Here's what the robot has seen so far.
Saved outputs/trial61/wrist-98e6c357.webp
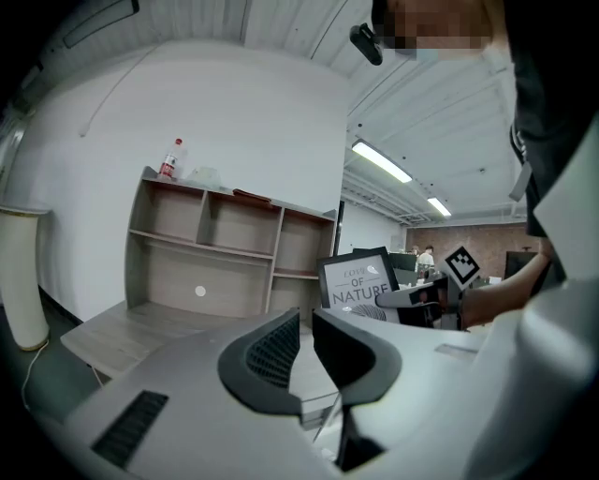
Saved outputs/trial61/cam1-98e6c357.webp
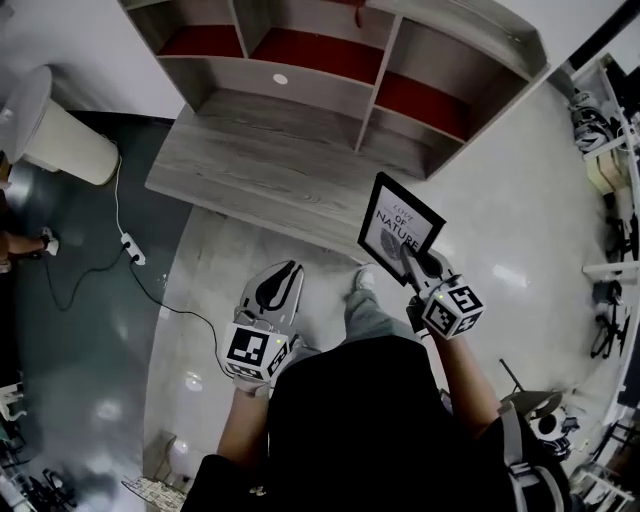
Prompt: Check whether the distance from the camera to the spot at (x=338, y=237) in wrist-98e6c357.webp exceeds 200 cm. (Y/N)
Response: Y

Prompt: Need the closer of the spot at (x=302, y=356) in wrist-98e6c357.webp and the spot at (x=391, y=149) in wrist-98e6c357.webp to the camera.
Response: the spot at (x=302, y=356) in wrist-98e6c357.webp

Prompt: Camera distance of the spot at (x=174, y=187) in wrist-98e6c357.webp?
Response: around 44.6 cm

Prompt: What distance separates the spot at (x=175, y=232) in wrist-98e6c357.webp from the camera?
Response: around 51.2 cm

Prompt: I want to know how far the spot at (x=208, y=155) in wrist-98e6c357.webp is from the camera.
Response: around 56.3 cm

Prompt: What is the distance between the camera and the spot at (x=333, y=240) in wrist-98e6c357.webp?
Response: around 64.3 cm

